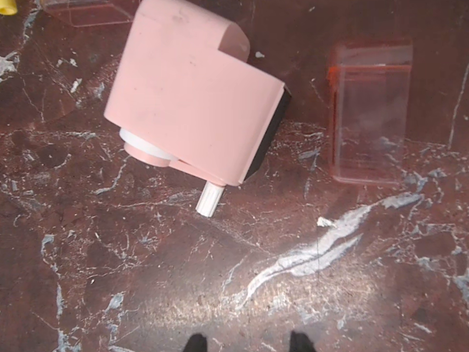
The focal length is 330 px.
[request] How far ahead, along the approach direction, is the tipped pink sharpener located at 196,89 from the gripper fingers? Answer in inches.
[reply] approx. 3.3 in
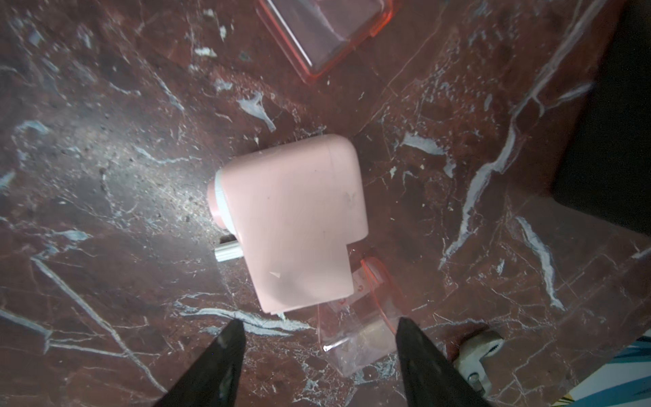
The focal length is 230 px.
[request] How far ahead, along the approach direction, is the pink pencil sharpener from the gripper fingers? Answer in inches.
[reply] approx. 1.1 in
